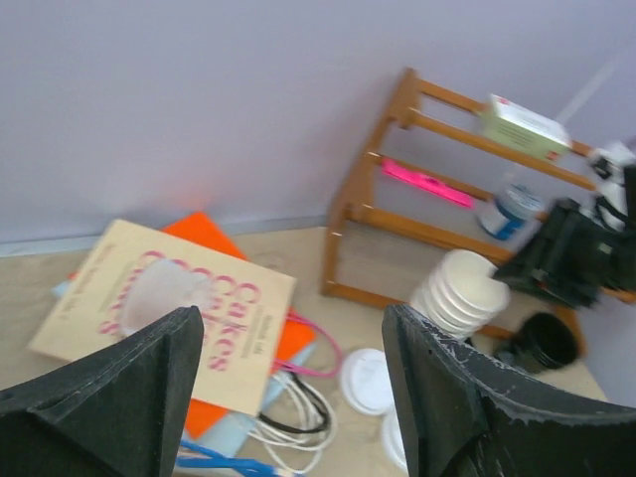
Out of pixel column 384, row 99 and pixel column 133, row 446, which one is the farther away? pixel column 384, row 99
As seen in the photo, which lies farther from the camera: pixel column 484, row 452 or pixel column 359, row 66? pixel column 359, row 66
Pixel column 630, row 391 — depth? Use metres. about 0.752 meters
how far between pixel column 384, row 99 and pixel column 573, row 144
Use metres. about 0.289 meters
